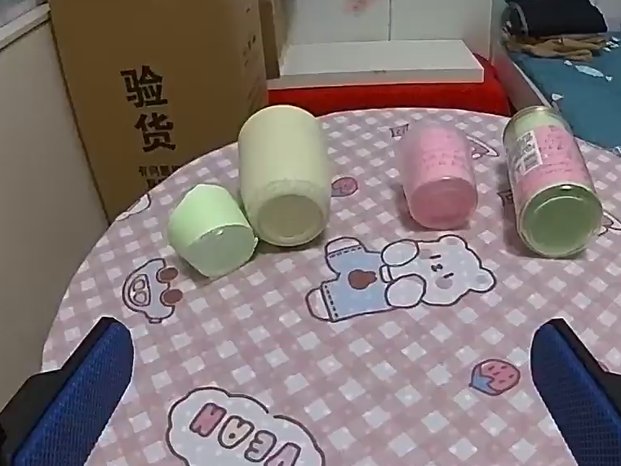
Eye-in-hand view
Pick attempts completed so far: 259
What is the depth value of the small mint cup at pixel <210, 240>? A rough figure will do. -> 14 inches
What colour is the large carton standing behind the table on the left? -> The large carton is brown.
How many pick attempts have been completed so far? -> 259 pick attempts
Let's figure out how wide the pink cup at pixel <438, 179> is. A rough figure will do. -> 2 inches
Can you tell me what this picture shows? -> Several pastel cups and a can-like container sit on a round table with a checked cartoon tablecloth, with the two dark blue gripper fingers at the sides and a cardboard box behind.
At what distance from the camera does the pink printed label at pixel <552, 183> appear? A rough figure will do. -> 13 inches
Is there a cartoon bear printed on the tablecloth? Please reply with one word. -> Yes
